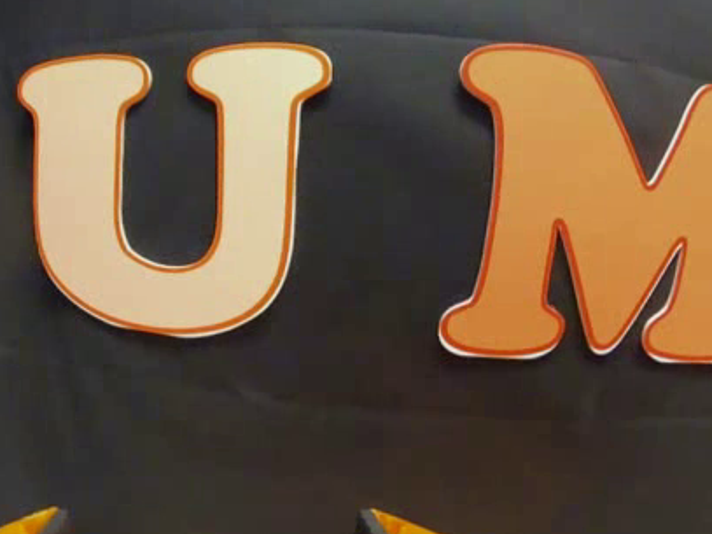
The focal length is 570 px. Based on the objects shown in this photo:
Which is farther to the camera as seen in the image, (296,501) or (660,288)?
(296,501)

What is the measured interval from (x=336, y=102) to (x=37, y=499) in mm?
618

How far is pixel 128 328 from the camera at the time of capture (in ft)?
1.763

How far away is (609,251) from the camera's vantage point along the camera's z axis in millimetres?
485

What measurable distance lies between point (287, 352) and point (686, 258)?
16.12 inches

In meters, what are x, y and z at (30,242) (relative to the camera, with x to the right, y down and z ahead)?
(-0.365, -0.034, 0.555)

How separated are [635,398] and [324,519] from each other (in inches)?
14.49

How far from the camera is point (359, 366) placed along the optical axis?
0.538 metres

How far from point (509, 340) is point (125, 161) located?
1.404 ft

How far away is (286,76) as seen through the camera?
0.497 m

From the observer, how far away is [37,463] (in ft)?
1.804

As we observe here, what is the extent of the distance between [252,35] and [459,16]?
0.199 m

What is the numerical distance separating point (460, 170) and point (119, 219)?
339mm

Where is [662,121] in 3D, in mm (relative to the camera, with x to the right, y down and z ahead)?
(301, -152, 462)

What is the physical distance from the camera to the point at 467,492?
559 mm

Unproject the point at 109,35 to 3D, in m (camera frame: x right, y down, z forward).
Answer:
(-0.246, -0.283, 0.504)

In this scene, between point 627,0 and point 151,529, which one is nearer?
point 627,0

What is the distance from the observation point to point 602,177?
1.549 feet

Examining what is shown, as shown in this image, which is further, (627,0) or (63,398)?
(63,398)

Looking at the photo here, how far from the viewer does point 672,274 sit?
18.98 inches

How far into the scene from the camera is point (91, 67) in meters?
0.510
